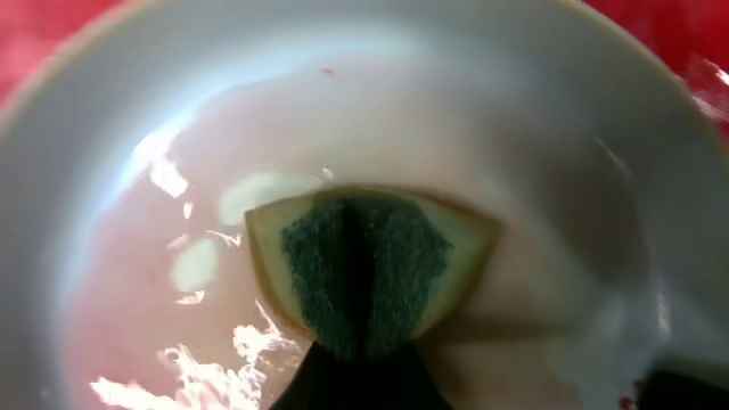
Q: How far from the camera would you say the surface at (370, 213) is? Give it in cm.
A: 9.0 cm.
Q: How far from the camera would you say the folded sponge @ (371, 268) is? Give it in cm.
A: 8.9 cm.
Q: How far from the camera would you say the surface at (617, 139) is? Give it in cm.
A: 9.1 cm.
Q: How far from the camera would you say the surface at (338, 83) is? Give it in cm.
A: 8.6 cm.
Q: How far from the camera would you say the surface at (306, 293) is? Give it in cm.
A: 8.9 cm.
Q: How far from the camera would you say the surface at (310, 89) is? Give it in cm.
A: 8.6 cm.
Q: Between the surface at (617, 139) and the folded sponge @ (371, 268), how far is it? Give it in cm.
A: 6.9 cm.
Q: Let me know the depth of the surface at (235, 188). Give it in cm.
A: 9.1 cm.
